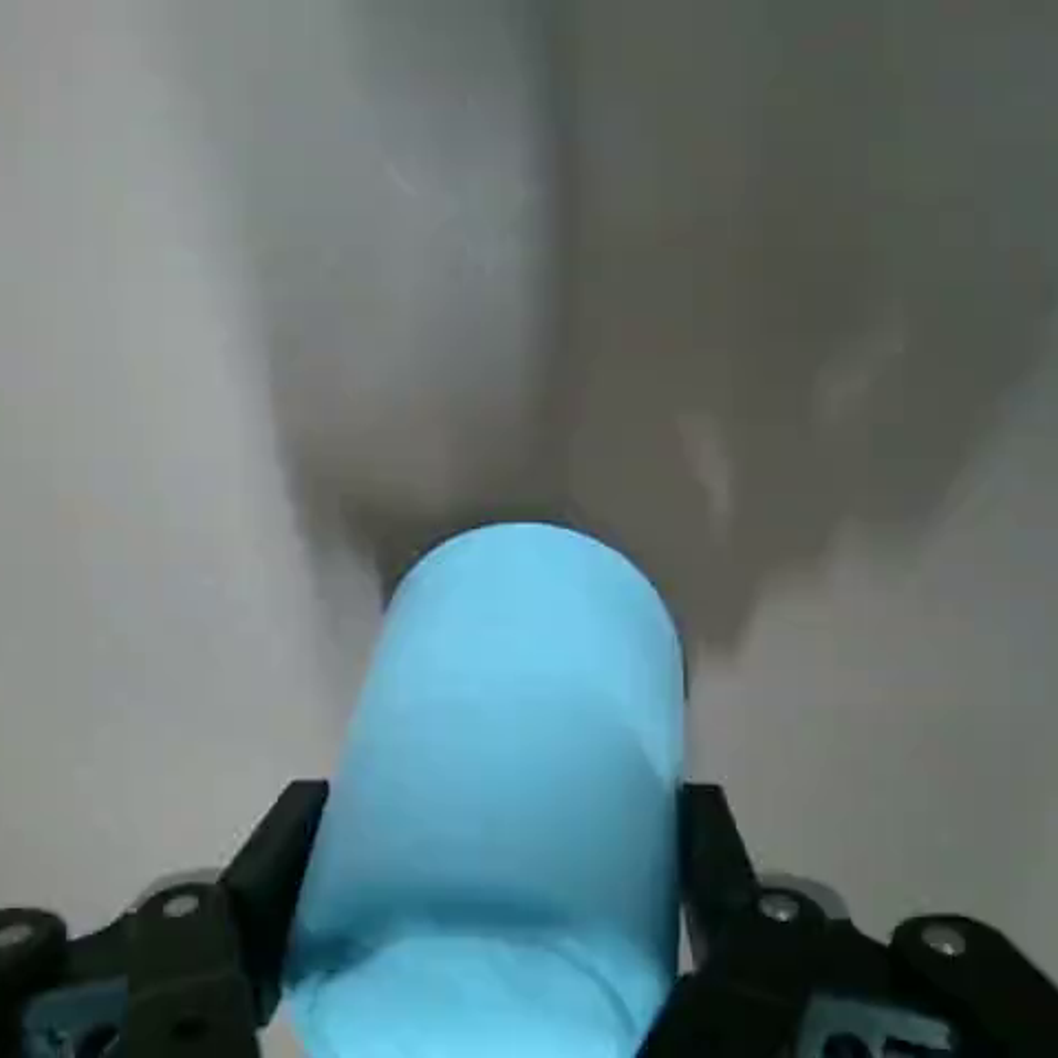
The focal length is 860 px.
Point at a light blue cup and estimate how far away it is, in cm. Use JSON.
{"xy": [490, 909], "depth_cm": 10.6}
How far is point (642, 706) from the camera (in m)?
0.143
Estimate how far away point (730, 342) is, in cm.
16.3
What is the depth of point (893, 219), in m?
0.152
